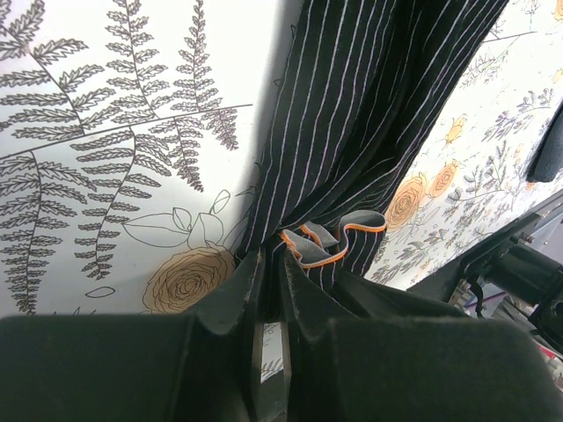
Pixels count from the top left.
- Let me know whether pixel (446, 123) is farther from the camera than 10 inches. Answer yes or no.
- No
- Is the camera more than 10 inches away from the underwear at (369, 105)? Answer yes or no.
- No
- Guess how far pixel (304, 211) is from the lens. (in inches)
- I'd estimate 5.7 inches.
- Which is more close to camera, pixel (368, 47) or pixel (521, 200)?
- Pixel (368, 47) is in front.
